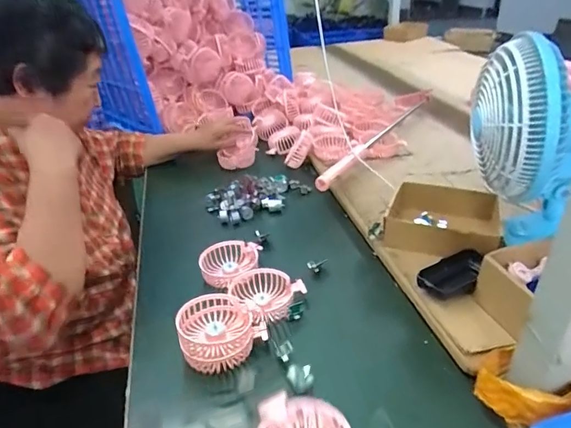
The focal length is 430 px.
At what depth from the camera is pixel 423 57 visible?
1543 millimetres

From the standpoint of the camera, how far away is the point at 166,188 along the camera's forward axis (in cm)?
100.6

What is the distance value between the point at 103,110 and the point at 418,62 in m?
1.066

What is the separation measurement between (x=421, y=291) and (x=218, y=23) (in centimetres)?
93.6

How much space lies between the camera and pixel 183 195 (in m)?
0.952

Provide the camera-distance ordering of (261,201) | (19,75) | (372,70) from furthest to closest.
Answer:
(372,70), (261,201), (19,75)

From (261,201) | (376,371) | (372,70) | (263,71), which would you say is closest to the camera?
(376,371)

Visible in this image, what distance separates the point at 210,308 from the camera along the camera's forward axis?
1.804 feet

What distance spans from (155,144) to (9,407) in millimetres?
600

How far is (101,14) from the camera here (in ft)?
3.578

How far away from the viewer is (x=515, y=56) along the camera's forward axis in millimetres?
493

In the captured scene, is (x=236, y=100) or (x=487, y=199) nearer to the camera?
(x=487, y=199)

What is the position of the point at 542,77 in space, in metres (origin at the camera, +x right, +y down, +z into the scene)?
(0.283, -0.150, 0.468)

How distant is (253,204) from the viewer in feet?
2.684

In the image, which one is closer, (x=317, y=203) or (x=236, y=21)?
(x=317, y=203)

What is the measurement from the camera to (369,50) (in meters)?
1.561

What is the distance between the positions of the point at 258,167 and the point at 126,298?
1.345 feet

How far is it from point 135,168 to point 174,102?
0.249 metres

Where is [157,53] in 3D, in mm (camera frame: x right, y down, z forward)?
(-334, -419, 1107)

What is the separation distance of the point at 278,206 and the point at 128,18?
0.648 metres

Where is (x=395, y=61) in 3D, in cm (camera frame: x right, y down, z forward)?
(39.4, -54.5, 152.4)

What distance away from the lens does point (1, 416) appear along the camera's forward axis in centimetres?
75.7

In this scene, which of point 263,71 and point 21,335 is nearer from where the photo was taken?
point 21,335
